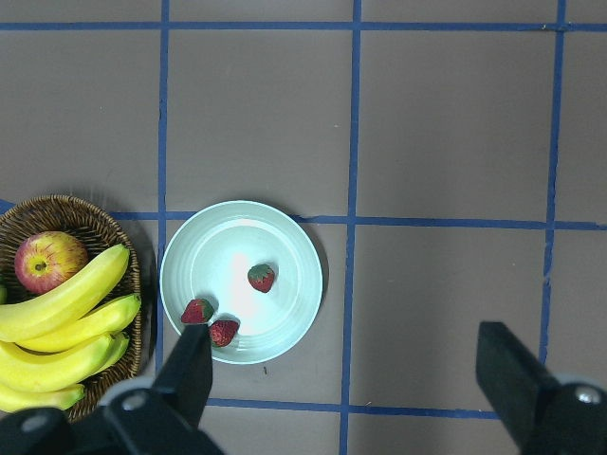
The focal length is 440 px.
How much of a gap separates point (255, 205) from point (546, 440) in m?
0.462

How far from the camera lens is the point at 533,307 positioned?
53.5cm

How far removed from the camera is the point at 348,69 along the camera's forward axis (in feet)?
1.752

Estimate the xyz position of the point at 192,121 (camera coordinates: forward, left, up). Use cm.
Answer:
(54.7, 14.7, 12.8)

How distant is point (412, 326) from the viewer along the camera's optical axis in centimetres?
54.4

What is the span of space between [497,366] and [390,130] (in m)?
0.437

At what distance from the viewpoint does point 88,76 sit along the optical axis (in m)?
0.551

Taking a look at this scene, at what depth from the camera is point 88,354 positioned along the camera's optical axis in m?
0.485

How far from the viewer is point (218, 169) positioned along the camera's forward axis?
548 millimetres

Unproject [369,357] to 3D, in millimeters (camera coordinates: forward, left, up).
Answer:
(549, -72, -164)

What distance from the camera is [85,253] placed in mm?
532

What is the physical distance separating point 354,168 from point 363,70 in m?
0.117

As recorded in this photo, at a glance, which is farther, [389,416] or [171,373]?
[389,416]

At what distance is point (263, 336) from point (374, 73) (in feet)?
1.135

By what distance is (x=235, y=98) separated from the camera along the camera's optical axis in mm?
543

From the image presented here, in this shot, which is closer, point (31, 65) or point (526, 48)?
point (526, 48)

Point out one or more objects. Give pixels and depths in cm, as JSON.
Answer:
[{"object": "plate", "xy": [237, 232], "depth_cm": 54.3}]
